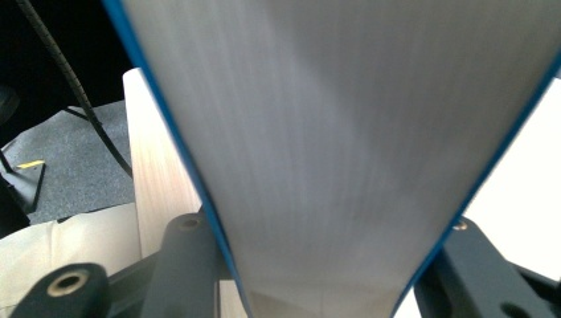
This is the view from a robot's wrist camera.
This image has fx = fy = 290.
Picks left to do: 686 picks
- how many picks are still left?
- There are 686 picks left.
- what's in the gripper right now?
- It's holding a thick object with pale grey, finely lined sides and thin blue edges, which looks like a book seen from its page edge.
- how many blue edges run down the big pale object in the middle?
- Two
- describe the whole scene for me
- A pale grey, blue-edged object that looks like a book fills the middle of the view, between dark gripper parts at the bottom. Behind it are a light wood surface and a bright white area on the right. On the left there's a dark cable, grey carpet-like flooring and some cream material.
- how much further is the spot at pixel column 191, row 241 than the spot at pixel column 196, row 86 from the cam
In inches, please.
- 0.9 in
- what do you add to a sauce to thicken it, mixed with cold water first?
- Cornstarch
- Give the depth of the spot at pixel column 287, row 282 relative to the camera. In inches, please.
- 3.0 in
